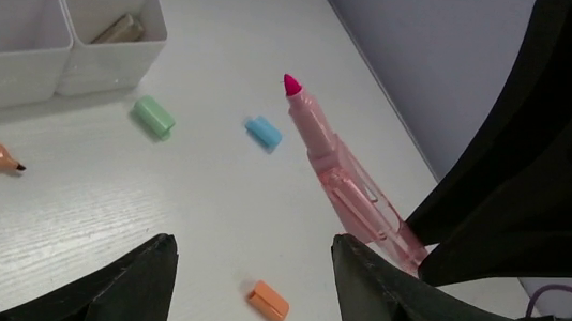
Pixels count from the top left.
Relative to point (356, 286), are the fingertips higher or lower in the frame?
Higher.
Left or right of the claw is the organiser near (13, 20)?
Left.
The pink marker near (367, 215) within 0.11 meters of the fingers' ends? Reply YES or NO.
YES.
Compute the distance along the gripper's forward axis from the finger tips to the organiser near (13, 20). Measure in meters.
Around 0.232 meters.
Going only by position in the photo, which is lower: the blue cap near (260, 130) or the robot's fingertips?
The robot's fingertips.
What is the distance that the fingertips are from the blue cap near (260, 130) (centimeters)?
Around 36.2 centimeters.
